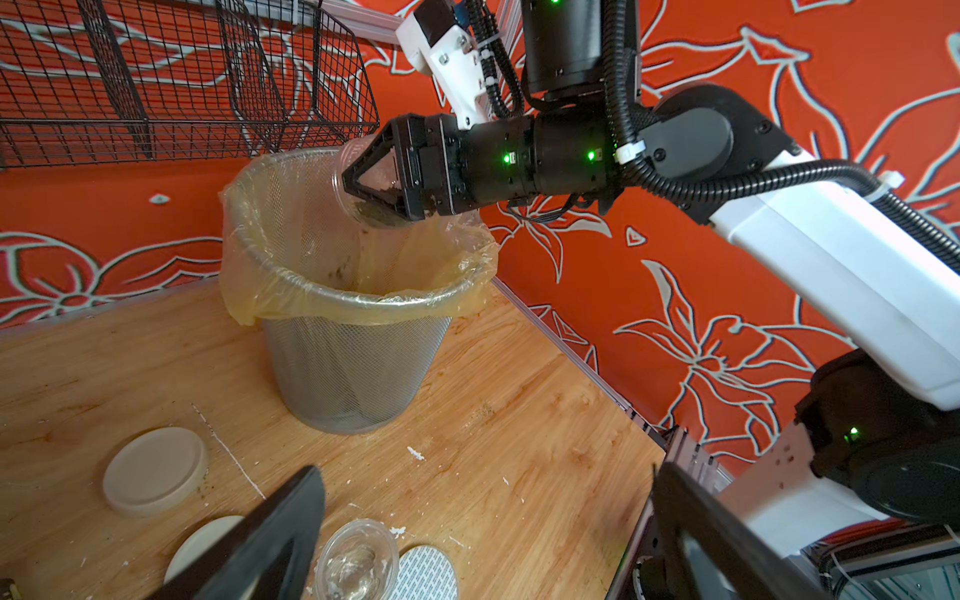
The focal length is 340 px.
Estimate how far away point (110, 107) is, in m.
0.36
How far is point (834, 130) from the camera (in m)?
0.44
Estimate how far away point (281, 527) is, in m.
0.08
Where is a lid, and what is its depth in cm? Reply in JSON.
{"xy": [158, 469], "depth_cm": 37.2}
